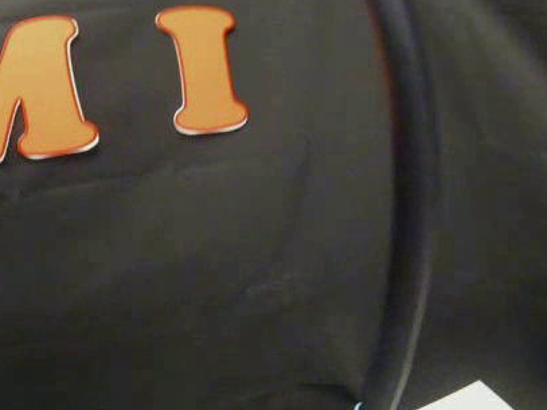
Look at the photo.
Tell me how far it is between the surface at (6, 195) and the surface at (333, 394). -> approx. 45.6 in
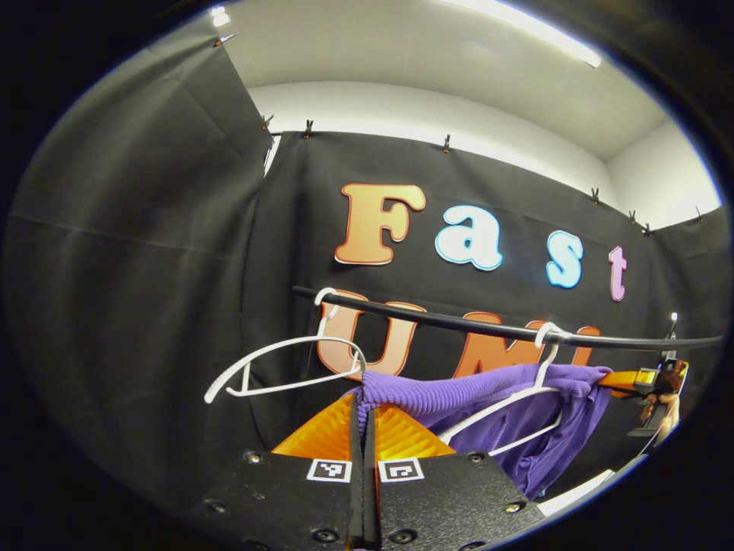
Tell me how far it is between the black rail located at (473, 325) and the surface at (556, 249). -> approx. 27.0 in
